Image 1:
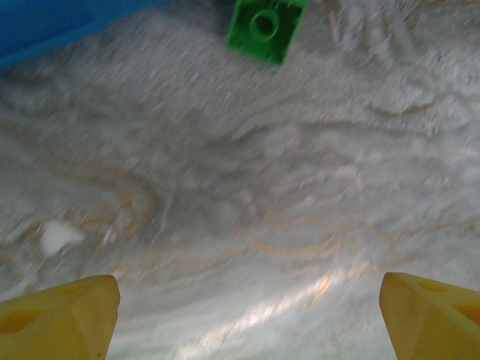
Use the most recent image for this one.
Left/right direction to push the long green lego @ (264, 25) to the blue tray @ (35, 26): left.
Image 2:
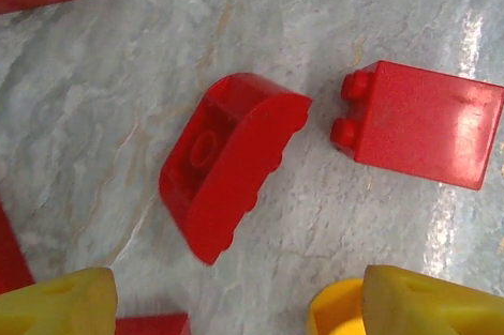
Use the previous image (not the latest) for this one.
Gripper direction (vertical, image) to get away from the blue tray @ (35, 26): down.
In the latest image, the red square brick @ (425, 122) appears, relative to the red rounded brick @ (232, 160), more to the right.
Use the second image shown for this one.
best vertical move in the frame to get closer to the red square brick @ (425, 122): up
